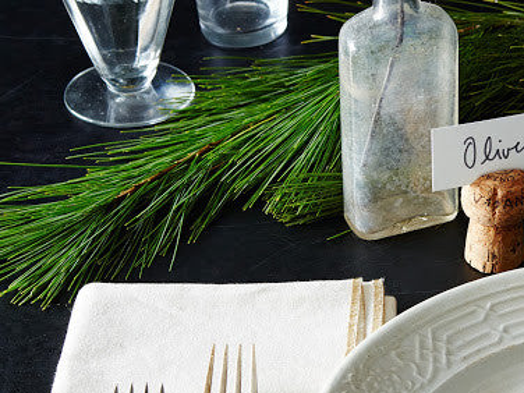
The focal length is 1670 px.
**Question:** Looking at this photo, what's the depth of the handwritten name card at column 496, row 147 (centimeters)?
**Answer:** 81.3 centimeters.

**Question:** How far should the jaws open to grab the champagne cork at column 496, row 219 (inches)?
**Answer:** 1.1 inches.

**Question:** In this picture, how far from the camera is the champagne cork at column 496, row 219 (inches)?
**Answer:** 32.0 inches.

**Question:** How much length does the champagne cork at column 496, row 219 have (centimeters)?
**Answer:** 5.1 centimeters.

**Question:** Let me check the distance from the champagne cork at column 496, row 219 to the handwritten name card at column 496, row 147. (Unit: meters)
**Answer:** 0.035 meters.

